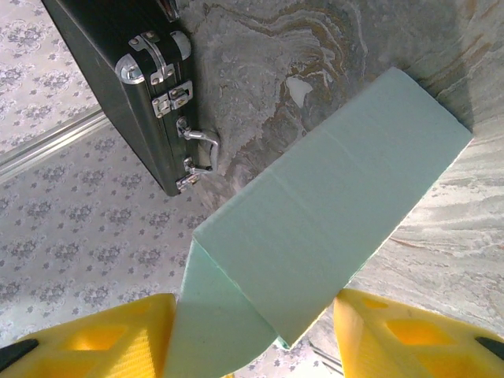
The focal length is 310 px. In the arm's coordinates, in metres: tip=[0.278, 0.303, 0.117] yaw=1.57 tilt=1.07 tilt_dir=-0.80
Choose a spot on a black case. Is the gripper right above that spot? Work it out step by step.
Black case: at (130, 49)
Going straight down, the gripper lands at: (455, 138)
Offset right in the picture: about -0.204 m
Offset up in the picture: about -0.055 m, after correcting for the viewing angle (in raw pixels, the point is above the landing spot)
Picture right, in the arm's axes = (cos(yaw), sin(yaw)) = (cos(1.57), sin(1.57)) = (0.001, 1.000)
Picture up, in the arm's axes = (-sin(yaw), cos(yaw)) = (-1.000, 0.001)
Move = offset right * picture right + offset up * picture up = -0.204 * (0.001, 1.000) + (-0.055) * (-1.000, 0.001) = (0.055, -0.204) m
New position = tip + move = (0.278, 0.303) + (0.055, -0.204) = (0.333, 0.099) m
Length of the move = sqrt(0.055^2 + (-0.204)^2) = 0.211 m
Lined up (within 0.02 m)? 0.211 >= 0.02, so no
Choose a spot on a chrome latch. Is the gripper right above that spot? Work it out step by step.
Chrome latch: at (177, 96)
Going straight down, the gripper lands at: (455, 138)
Offset right in the picture: about -0.191 m
Offset up in the picture: about -0.107 m, after correcting for the viewing angle (in raw pixels, the point is above the landing spot)
Picture right, in the arm's axes = (cos(yaw), sin(yaw)) = (cos(1.57), sin(1.57)) = (0.001, 1.000)
Picture up, in the arm's axes = (-sin(yaw), cos(yaw)) = (-1.000, 0.001)
Move = offset right * picture right + offset up * picture up = -0.191 * (0.001, 1.000) + (-0.107) * (-1.000, 0.001) = (0.107, -0.191) m
New position = tip + move = (0.278, 0.303) + (0.107, -0.191) = (0.385, 0.112) m
Length of the move = sqrt(0.107^2 + (-0.191)^2) = 0.219 m
Lined up (within 0.02 m)? 0.219 >= 0.02, so no
